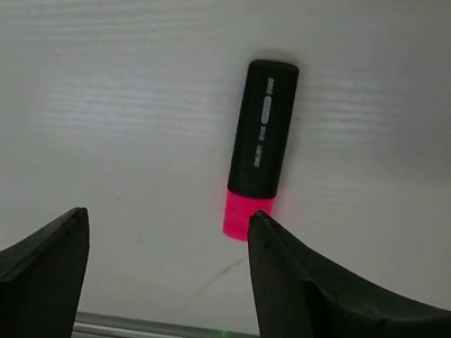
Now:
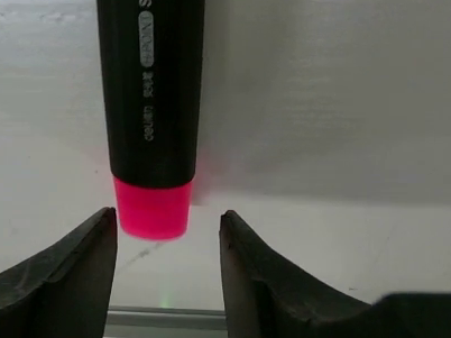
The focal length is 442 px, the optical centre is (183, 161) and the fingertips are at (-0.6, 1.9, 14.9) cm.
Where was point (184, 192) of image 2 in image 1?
[269, 205]
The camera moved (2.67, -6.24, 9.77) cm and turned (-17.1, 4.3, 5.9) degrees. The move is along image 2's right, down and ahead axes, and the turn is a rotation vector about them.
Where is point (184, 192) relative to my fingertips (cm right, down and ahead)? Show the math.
Match in image 1: (269, 205)
Lens distortion: small
With the camera's turn undone = (269, 205) rotated by (17.1, -4.3, -5.9) degrees = (233, 65)
Shift in y = 65 - 192 = -127 px
Pixels from centre = 65 - 161 = -96 px
Depth = (focal length × move down - pixels from centre × move ahead) / shift = (442 × (-6.24) - (-96) × 9.77) / (-127) = (-2758.08 - (-937.92)) / (-127) = -1820.16 / (-127) = 14.3 cm
Right of the camera = (x - centre x) × depth / focal length = (184 - 183) × 14.3 / 442 = 0.0 cm
Down from the camera = (y - centre y) × depth / focal length = (192 - 161) × 14.3 / 442 = 1.0 cm
From the fingertips = (right, down, depth) - fingertips = (0.0, 1.0, 14.3) - (-0.6, 1.9, 14.9) = (0.6, -0.9, -0.6) cm
Between the fingers? maybe
